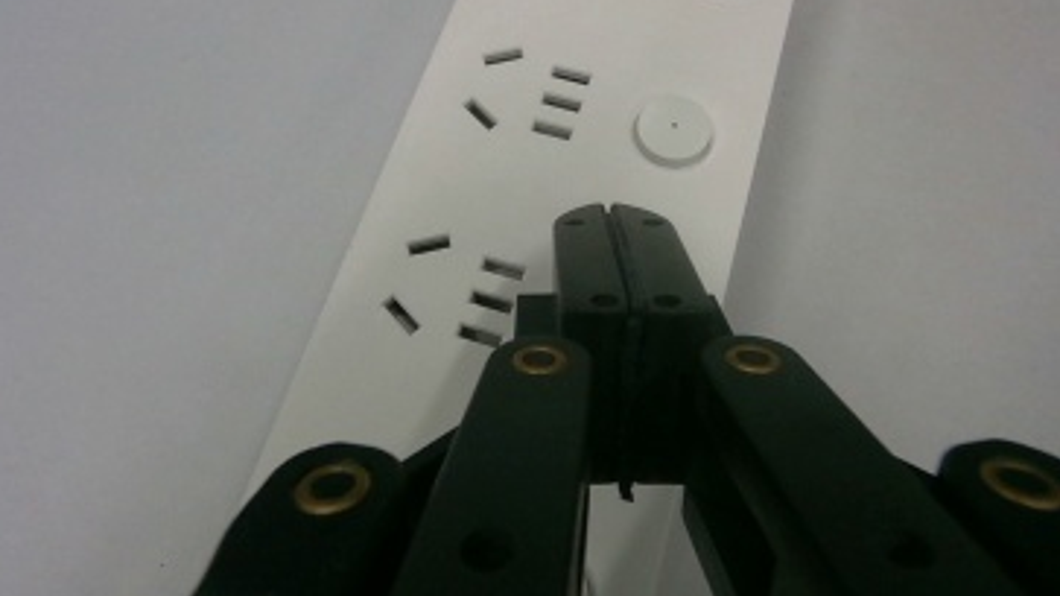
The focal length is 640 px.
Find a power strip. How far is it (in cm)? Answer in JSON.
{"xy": [591, 100], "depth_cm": 12.5}
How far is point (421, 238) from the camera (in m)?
0.117
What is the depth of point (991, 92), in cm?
15.9
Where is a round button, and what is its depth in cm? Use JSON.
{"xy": [673, 130], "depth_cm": 12.1}
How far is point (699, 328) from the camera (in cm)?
8.1
